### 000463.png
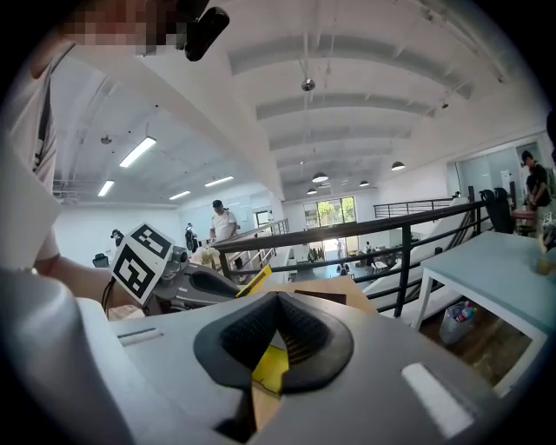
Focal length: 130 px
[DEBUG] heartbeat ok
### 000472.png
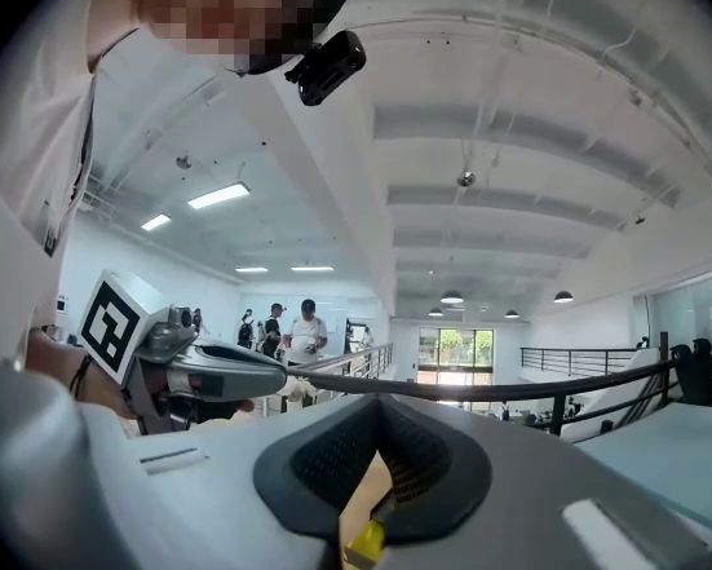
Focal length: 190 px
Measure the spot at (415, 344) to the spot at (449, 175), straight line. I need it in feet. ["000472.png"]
17.2
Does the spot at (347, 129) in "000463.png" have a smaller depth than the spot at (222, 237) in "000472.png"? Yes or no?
yes
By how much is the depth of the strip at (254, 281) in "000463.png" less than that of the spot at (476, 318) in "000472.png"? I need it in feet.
18.8
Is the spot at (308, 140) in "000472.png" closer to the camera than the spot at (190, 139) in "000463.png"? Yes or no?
yes
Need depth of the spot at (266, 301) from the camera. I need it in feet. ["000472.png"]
21.1
